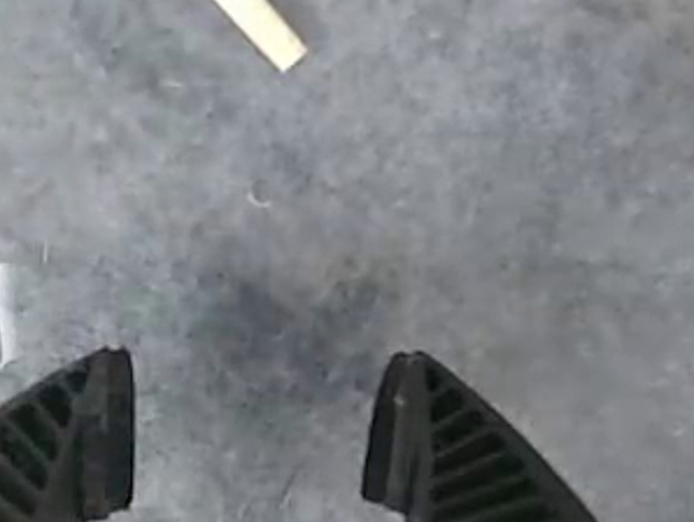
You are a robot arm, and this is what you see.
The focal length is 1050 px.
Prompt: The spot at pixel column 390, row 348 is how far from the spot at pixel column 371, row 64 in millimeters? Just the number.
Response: 39

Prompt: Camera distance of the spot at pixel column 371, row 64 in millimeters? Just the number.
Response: 139

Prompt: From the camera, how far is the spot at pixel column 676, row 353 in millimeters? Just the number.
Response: 152

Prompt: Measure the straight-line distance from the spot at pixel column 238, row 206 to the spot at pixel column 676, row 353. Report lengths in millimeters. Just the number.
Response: 62

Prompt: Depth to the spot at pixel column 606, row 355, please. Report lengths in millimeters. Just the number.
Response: 151

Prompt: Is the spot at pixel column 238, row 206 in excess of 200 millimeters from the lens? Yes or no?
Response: No.

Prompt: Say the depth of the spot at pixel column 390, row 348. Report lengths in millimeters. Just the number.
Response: 148

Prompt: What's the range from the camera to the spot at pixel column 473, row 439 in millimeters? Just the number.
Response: 111

